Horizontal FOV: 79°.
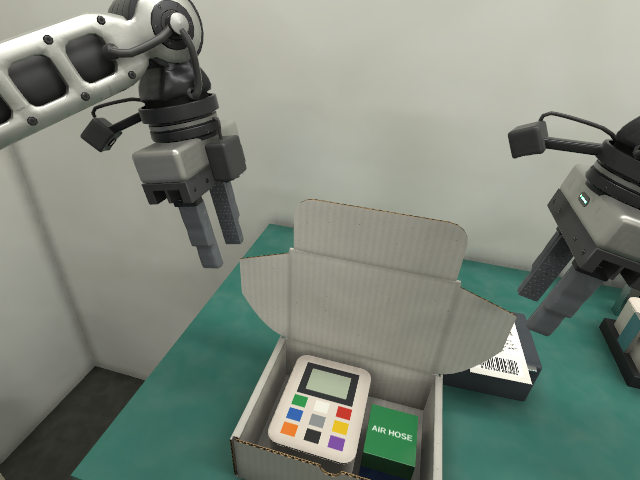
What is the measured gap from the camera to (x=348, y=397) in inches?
18.97

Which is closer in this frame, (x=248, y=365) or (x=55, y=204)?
(x=248, y=365)

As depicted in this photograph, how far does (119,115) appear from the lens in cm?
92.0

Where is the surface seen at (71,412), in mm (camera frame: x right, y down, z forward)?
(-871, 605, 1362)

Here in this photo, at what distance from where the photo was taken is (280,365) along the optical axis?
0.53 meters

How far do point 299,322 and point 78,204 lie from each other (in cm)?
91.1

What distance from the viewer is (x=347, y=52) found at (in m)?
0.72

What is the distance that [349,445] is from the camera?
1.412 ft

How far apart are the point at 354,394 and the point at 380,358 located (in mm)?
57

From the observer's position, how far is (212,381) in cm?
56.2

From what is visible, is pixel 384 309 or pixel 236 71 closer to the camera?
pixel 384 309

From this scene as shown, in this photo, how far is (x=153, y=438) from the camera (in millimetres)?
487

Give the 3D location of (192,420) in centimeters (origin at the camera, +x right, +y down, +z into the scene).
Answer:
(-16.7, 23.7, 51.0)

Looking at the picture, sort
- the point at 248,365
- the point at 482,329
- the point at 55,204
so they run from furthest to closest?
the point at 55,204 > the point at 248,365 > the point at 482,329

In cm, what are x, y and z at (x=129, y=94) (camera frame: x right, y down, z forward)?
(-43.4, -33.1, 88.5)

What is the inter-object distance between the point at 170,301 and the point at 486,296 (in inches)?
36.11

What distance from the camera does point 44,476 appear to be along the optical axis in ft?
3.88

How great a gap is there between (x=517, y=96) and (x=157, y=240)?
93.9 cm

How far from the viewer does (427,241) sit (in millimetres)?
404

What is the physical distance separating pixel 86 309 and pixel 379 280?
1.28m

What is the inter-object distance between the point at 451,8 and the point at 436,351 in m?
0.55

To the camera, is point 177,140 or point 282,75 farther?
point 282,75

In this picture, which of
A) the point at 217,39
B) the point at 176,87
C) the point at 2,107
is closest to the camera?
the point at 2,107
